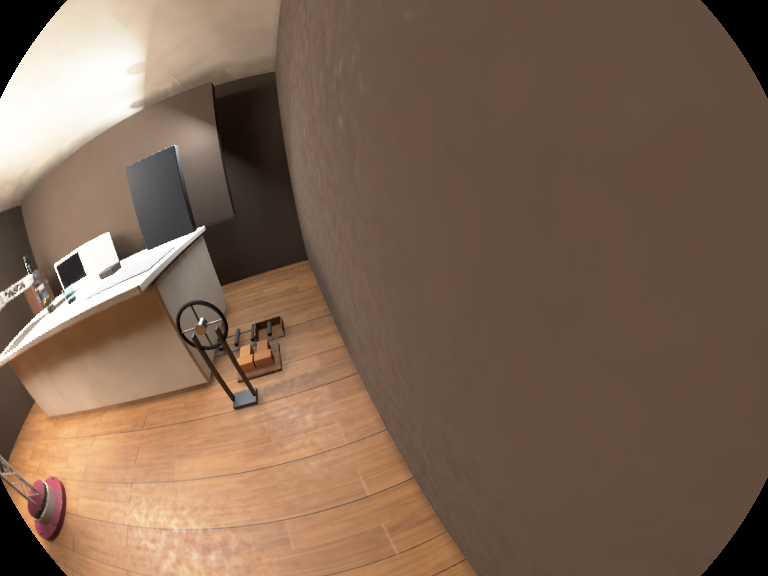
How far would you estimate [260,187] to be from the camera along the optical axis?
2.556 m

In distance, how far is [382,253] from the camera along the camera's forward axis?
17.64 inches

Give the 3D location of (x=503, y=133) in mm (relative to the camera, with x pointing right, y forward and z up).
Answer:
(82, 141, 105)

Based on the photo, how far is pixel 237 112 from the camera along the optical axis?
2065 millimetres

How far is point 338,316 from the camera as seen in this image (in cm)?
149.1

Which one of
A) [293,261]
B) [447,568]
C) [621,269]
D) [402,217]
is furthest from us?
[293,261]

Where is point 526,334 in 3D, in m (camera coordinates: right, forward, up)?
(0.113, 0.181, -0.037)

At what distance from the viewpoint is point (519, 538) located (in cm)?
21.8

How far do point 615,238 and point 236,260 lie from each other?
10.842 ft

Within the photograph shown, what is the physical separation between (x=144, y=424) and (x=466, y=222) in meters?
2.091

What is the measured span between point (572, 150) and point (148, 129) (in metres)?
3.032

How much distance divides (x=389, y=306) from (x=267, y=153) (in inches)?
110.13

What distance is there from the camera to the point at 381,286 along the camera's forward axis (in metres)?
0.510

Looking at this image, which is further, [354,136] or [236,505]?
[236,505]

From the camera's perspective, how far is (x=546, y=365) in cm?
16.5

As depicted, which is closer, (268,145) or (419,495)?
(419,495)

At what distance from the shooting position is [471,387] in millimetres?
283

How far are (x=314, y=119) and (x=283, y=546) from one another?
5.050 feet

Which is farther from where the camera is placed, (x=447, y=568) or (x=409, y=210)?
(x=447, y=568)

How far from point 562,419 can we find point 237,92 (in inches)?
133.55

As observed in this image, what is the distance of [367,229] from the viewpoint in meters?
0.489

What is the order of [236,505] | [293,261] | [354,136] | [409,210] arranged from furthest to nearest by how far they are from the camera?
[293,261]
[236,505]
[354,136]
[409,210]

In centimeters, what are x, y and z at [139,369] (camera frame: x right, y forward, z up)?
(-162.5, 110.5, -54.2)
